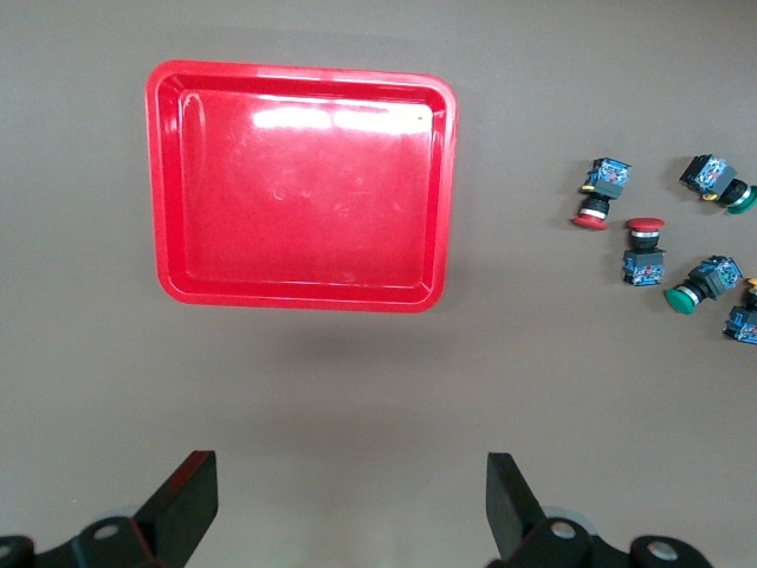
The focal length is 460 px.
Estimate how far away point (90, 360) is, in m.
0.575
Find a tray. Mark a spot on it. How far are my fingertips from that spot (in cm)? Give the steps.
Where the fingertips would meet: pixel (353, 462), depth ≈ 16.4 cm
Tray: pixel (303, 178), depth ≈ 53.0 cm
Forward = object depth - fingertip depth = 53.0 - 16.4 = 36.6 cm
Right of the fingertips ≈ -8.1 cm
Down from the fingertips ≈ -19.1 cm
Distance = √(forward² + right² + down²) = √(36.6² + (-8.1)² + (-19.1)²) = 42.1 cm
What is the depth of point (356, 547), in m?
0.654
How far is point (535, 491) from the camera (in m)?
0.640
